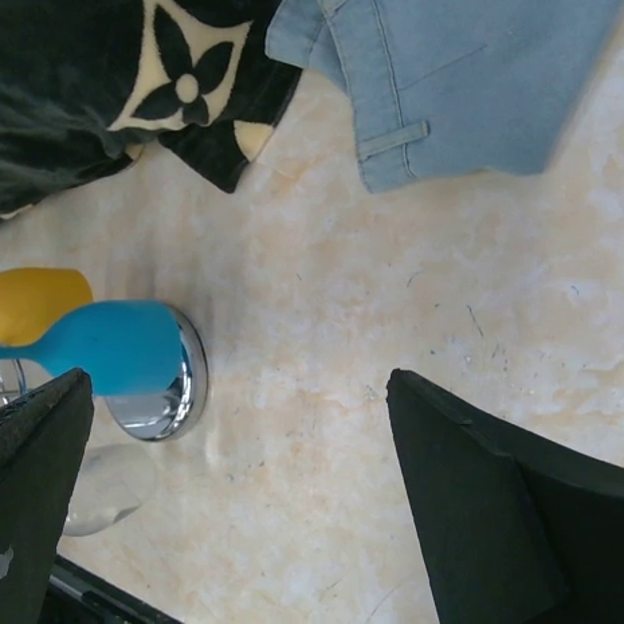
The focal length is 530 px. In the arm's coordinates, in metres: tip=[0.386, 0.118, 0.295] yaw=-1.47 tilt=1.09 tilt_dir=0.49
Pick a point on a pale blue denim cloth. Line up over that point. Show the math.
Pale blue denim cloth: at (463, 74)
Spot straight below the gripper: (477, 363)
Offset right in the picture: about 0.006 m, after correcting for the viewing angle (in raw pixels, the point is left of the landing spot)
Offset up in the picture: about 0.198 m
Picture right, in the arm's axes = (cos(yaw), sin(yaw)) = (cos(-1.47), sin(-1.47)) = (0.101, -0.995)
Picture up, in the arm's axes = (-sin(yaw), cos(yaw)) = (0.995, 0.101)
Move = offset right * picture right + offset up * picture up = 0.006 * (0.101, -0.995) + 0.198 * (0.995, 0.101) = (0.198, 0.014) m
Target = tip + move = (0.386, 0.118) + (0.198, 0.014) = (0.584, 0.132) m
Length of the move = sqrt(0.198^2 + 0.014^2) = 0.198 m
Lined up to begin with (within 0.02 m)? 0.198 >= 0.02, so no
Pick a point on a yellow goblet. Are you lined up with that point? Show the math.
Yellow goblet: at (22, 301)
Spot straight below the gripper: (477, 363)
Offset right in the picture: about -0.345 m
Offset up in the picture: about 0.051 m
Picture right, in the arm's axes = (cos(yaw), sin(yaw)) = (cos(-1.47), sin(-1.47)) = (0.101, -0.995)
Picture up, in the arm's axes = (-sin(yaw), cos(yaw)) = (0.995, 0.101)
Move = offset right * picture right + offset up * picture up = -0.345 * (0.101, -0.995) + 0.051 * (0.995, 0.101) = (0.016, 0.348) m
Target = tip + move = (0.386, 0.118) + (0.016, 0.348) = (0.402, 0.466) m
Length of the move = sqrt(0.016^2 + 0.348^2) = 0.348 m
Lined up (within 0.02 m)? 0.348 >= 0.02, so no
